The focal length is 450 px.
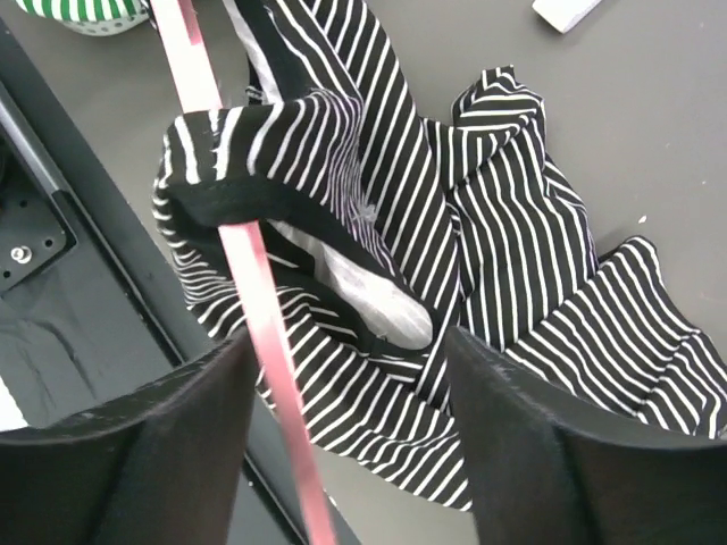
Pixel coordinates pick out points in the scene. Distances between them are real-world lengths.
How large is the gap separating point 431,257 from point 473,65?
166mm

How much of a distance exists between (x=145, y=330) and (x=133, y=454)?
305 millimetres

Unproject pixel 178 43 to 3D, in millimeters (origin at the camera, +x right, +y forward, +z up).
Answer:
(-49, 117, 62)

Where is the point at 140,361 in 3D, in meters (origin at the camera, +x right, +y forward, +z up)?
(-0.169, 0.335, -0.065)

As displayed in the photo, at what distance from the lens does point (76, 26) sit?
13.93 inches

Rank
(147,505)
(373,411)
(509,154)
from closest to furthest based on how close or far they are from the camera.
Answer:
1. (147,505)
2. (373,411)
3. (509,154)

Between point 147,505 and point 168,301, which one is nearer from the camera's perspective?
point 147,505

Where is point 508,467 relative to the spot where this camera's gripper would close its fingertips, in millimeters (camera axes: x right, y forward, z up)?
(33, -61, -18)

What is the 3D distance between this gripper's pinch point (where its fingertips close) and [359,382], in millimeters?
132

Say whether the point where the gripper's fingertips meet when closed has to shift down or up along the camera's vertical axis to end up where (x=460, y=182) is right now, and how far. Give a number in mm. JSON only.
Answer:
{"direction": "up", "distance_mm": 85}

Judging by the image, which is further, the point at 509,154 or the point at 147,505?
the point at 509,154

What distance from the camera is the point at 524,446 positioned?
80 mm

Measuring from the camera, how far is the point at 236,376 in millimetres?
119

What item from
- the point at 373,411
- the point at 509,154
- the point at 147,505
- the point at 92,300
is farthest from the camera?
the point at 92,300

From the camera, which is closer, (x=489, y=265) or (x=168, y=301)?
(x=489, y=265)

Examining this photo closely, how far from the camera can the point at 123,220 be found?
1.172 feet

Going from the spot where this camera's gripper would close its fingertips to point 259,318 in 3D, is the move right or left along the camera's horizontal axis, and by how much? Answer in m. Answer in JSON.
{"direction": "left", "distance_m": 0.023}

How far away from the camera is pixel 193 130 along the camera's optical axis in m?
0.112

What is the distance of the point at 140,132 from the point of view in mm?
358

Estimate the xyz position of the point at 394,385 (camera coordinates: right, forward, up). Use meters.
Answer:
(0.020, 0.281, -0.069)

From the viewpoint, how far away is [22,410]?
1.089ft

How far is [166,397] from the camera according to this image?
86 mm

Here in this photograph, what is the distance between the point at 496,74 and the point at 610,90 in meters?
0.100

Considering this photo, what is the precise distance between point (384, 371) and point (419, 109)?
20.1 cm

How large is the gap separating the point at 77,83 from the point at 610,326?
0.452m

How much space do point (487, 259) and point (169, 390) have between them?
254mm

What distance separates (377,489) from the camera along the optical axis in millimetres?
313
